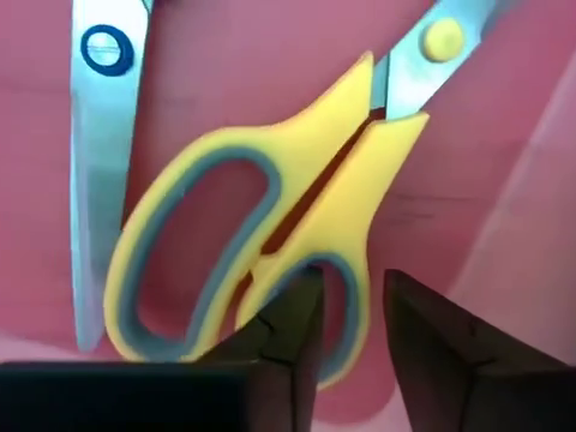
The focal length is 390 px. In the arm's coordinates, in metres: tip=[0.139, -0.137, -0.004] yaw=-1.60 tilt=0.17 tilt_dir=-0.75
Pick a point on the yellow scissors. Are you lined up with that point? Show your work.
Yellow scissors: at (292, 148)
Where the gripper would land: (356, 284)
Offset right in the picture: about -0.018 m
Offset up in the picture: about 0.037 m
Picture right, in the arm's axes = (cos(yaw), sin(yaw)) = (cos(-1.60), sin(-1.60)) = (-0.029, -1.000)
Picture up, in the arm's axes = (-sin(yaw), cos(yaw)) = (1.000, -0.029)
Move = offset right * picture right + offset up * picture up = -0.018 * (-0.029, -1.000) + 0.037 * (1.000, -0.029) = (0.038, 0.017) m
New position = tip + move = (0.139, -0.137) + (0.038, 0.017) = (0.177, -0.120) m
Distance to move = sqrt(0.038^2 + 0.017^2) = 0.042 m
Lined up (within 0.02 m)? 0.042 >= 0.02, so no
